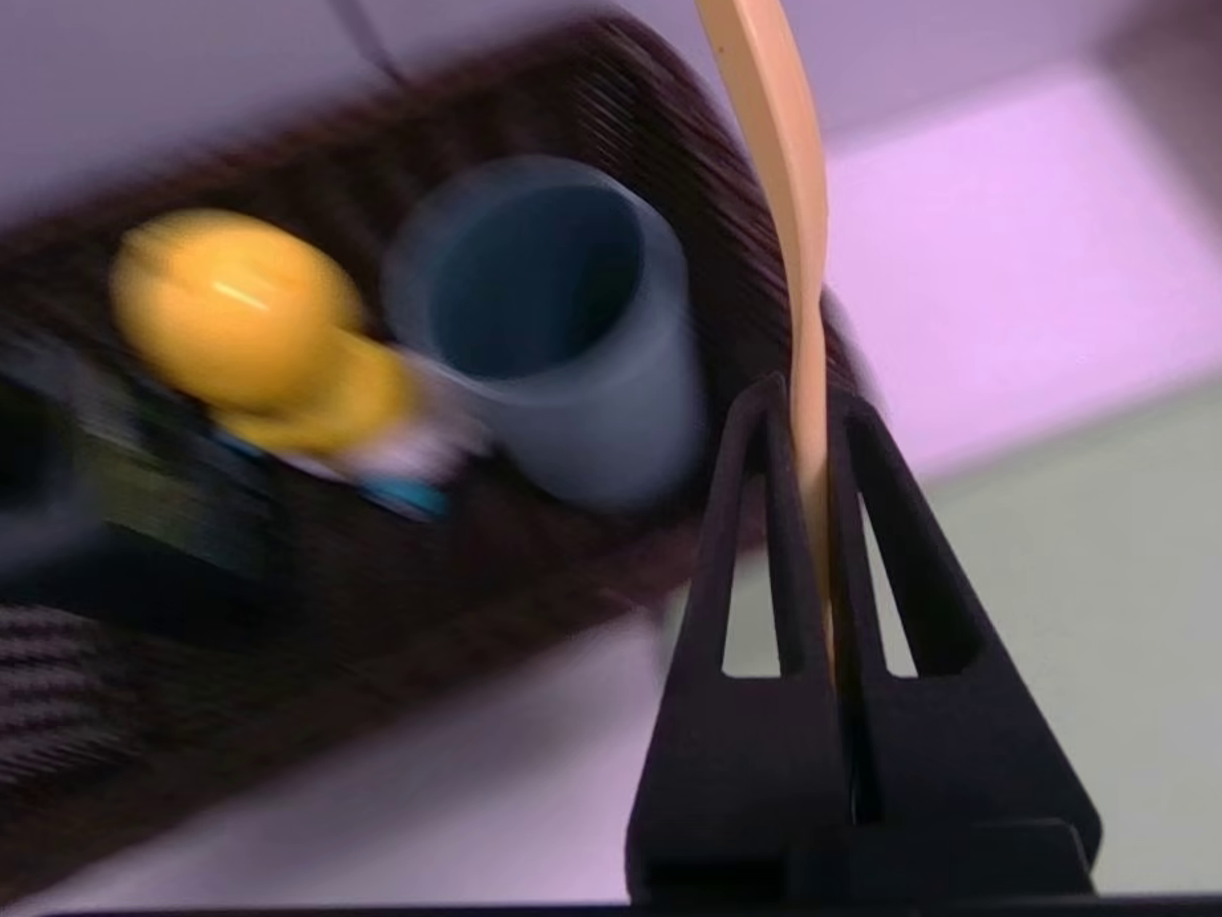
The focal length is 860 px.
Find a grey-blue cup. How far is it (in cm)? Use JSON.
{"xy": [532, 291], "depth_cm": 26.3}
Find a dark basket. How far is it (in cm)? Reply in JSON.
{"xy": [438, 600], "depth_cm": 31.4}
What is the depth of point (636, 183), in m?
0.323
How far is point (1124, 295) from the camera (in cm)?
34.5
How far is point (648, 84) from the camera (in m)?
0.279
